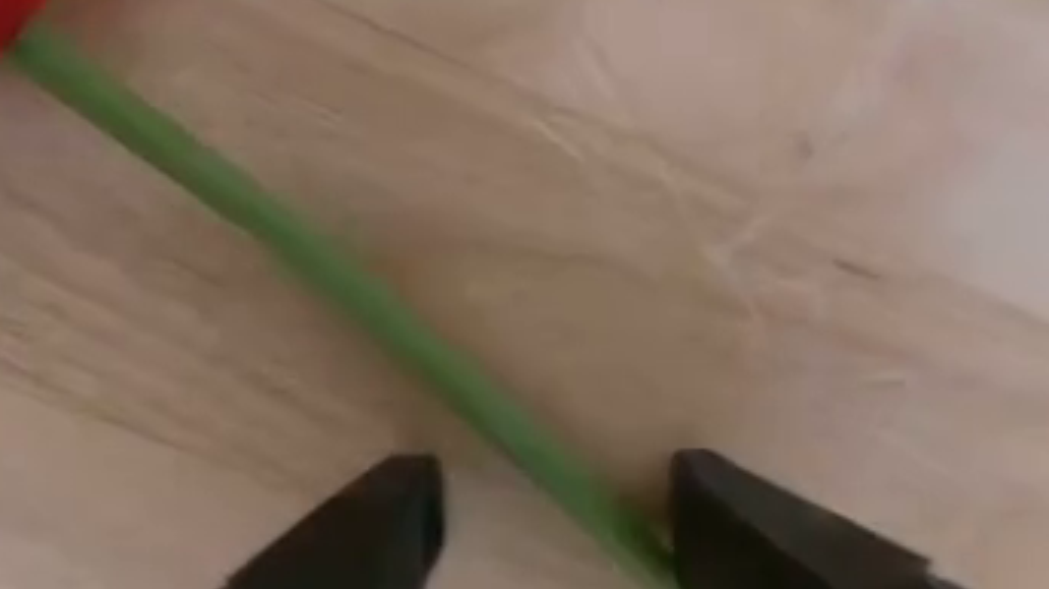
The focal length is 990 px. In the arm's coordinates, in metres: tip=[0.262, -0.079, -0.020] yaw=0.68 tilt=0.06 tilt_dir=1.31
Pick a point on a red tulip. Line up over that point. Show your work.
Red tulip: at (336, 288)
Spot straight below the gripper: (538, 486)
Gap right in the picture ≈ -0.022 m
Gap up in the picture ≈ 0.024 m
Picture right, in the arm's axes = (cos(yaw), sin(yaw)) = (cos(0.68), sin(0.68)) = (0.778, 0.629)
Picture up, in the arm's axes = (-sin(yaw), cos(yaw)) = (-0.629, 0.778)
Move = gap right · picture right + gap up · picture up = -0.022 · (0.778, 0.629) + 0.024 · (-0.629, 0.778) = (-0.032, 0.005) m
Target = tip + move = (0.262, -0.079) + (-0.032, 0.005) = (0.230, -0.074) m
Distance to move = √((-0.032)² + 0.005²) = 0.032 m
Already lined up (within 0.02 m)? 0.032 ≥ 0.02, so no
